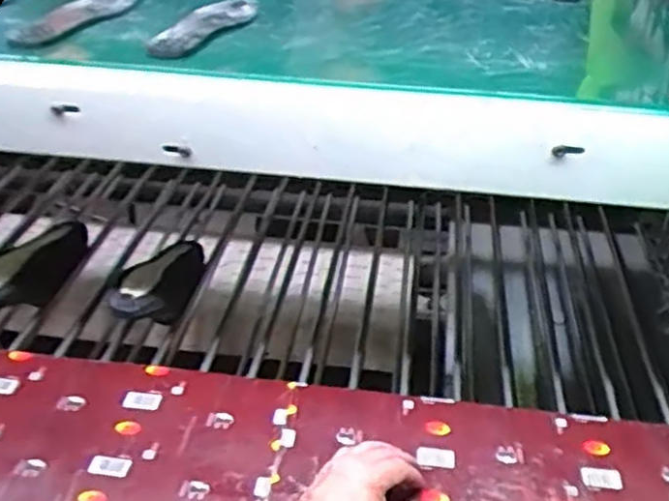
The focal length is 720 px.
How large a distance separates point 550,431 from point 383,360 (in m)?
0.803

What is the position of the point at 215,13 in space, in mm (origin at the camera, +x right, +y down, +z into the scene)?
(-169, -337, 1024)

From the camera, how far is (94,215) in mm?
2007

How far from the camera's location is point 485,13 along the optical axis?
104.6 centimetres

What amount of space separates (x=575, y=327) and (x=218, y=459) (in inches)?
34.62

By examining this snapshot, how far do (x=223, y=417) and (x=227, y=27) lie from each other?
51.0 centimetres

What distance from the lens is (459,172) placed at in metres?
0.729

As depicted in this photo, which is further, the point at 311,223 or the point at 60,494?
the point at 311,223

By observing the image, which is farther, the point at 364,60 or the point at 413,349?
the point at 413,349

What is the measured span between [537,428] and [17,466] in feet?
1.840

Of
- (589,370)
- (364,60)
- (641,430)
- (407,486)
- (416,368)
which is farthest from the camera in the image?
(416,368)

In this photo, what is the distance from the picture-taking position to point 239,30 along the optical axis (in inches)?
37.76

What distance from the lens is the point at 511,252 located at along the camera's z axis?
1.616 meters

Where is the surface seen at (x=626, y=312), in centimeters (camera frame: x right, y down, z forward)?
(56.9, 12.1, 139.0)

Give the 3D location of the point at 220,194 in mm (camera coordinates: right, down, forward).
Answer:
(-290, -141, 1834)

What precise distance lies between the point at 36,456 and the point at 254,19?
2.034ft

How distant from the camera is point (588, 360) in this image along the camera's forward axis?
1.379m

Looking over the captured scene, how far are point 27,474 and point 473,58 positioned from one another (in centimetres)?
68.3

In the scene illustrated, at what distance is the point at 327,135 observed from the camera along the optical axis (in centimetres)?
74.8

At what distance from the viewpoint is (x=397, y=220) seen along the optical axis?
1.855 m

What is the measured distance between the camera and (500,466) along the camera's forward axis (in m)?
0.766

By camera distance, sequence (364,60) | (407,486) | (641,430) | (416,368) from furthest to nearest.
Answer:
(416,368) → (364,60) → (641,430) → (407,486)
